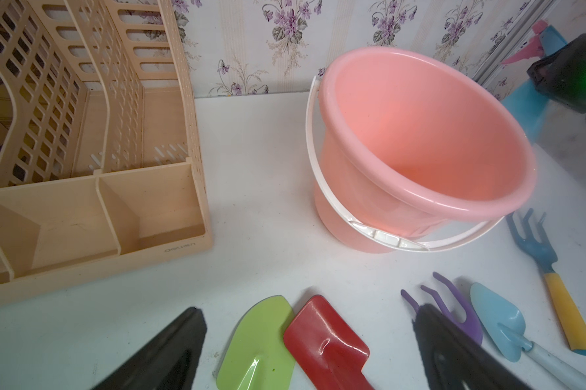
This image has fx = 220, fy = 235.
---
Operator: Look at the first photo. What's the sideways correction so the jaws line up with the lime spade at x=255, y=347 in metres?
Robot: 0.060 left
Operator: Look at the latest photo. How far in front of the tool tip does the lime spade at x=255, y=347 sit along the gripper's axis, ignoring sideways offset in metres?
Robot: 0.078
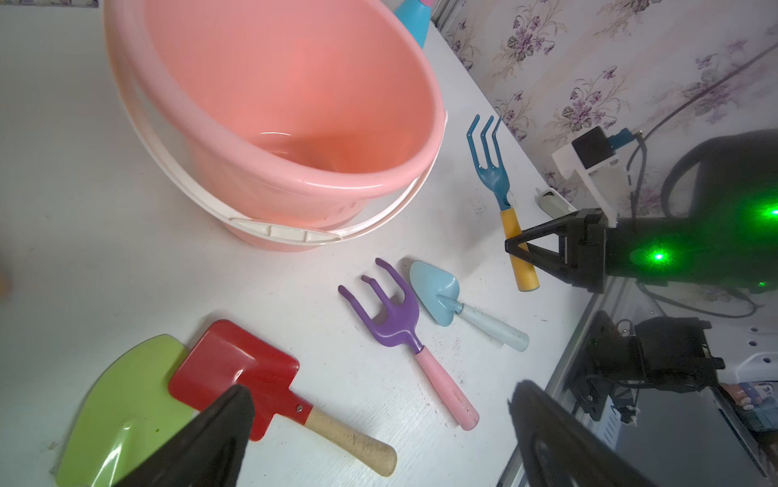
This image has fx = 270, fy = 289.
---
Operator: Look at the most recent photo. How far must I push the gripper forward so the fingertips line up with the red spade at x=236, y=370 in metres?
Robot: 0.107
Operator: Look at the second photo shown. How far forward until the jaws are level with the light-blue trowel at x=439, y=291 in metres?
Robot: 0.243
